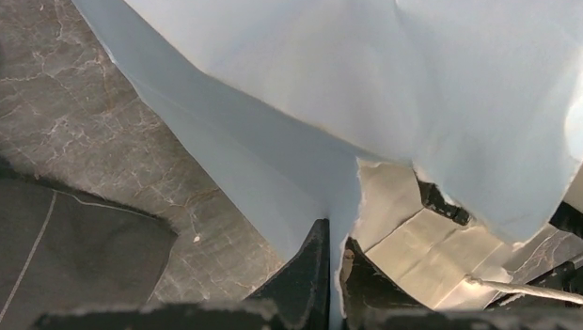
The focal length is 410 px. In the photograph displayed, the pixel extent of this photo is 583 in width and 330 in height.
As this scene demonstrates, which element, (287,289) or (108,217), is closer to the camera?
(287,289)

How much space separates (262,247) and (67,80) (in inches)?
6.86

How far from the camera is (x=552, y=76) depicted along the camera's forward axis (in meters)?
0.067

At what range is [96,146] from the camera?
0.930ft

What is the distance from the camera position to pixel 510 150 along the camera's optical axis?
7.5 centimetres

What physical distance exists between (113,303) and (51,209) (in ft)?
0.223

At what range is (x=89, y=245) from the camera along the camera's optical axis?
255 millimetres

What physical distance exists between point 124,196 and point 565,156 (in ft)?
0.896

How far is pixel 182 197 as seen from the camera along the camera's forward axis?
0.300 m

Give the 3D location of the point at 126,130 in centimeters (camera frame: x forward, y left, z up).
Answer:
(28.9, 11.1, 2.3)

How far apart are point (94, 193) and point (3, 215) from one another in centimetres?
5.7

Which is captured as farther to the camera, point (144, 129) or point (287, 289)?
point (144, 129)

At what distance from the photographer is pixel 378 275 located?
0.090 m

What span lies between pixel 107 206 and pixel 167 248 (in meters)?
0.046

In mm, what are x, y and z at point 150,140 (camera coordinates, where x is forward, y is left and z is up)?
(294, 96, 17)

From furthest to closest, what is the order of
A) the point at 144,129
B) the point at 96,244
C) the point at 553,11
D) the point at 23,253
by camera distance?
the point at 144,129
the point at 96,244
the point at 23,253
the point at 553,11

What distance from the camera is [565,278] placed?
434 mm

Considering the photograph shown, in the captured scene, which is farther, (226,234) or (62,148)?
(226,234)

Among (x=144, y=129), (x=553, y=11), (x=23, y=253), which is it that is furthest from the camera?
(x=144, y=129)

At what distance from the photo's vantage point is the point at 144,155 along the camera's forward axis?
0.293m

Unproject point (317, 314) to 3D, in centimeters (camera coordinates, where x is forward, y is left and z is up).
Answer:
(6.8, -0.5, -2.5)

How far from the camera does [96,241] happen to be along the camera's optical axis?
0.846 feet
